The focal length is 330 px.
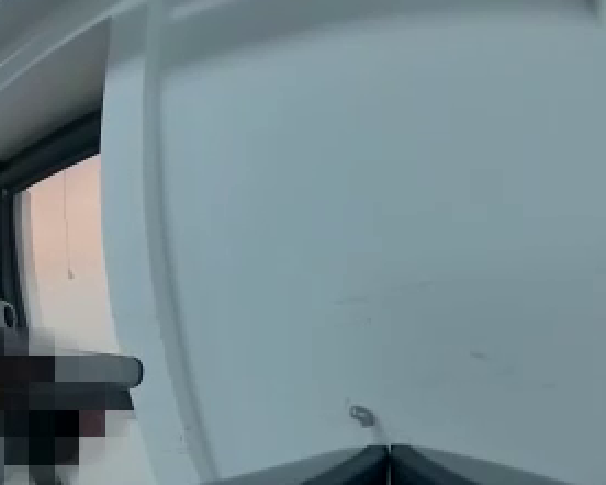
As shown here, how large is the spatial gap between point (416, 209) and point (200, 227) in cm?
38.9

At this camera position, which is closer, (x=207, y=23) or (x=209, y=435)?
(x=209, y=435)

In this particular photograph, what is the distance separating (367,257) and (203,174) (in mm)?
346

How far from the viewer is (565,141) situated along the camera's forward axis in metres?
0.47

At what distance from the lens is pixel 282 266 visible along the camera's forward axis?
581 millimetres

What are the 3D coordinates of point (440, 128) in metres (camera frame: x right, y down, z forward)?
(0.229, -0.204, 0.532)

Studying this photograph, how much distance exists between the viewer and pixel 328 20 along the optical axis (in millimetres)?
611

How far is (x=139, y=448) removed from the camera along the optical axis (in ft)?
3.18

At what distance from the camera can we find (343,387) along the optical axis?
53.3 centimetres

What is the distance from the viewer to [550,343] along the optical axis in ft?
1.45

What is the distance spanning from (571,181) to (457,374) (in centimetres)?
40.1

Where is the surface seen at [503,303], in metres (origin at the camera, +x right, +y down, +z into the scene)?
(0.328, 0.098, 0.473)

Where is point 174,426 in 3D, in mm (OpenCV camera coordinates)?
(-252, 331, 565)

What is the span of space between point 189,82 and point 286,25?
0.22 meters

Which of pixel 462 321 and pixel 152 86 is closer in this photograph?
pixel 462 321

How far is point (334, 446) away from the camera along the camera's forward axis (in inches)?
20.74

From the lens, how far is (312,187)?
1.902 ft

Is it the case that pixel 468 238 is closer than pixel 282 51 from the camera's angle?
Yes

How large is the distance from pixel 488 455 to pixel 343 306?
0.38 meters

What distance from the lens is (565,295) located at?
0.44 meters

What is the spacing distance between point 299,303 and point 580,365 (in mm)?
514
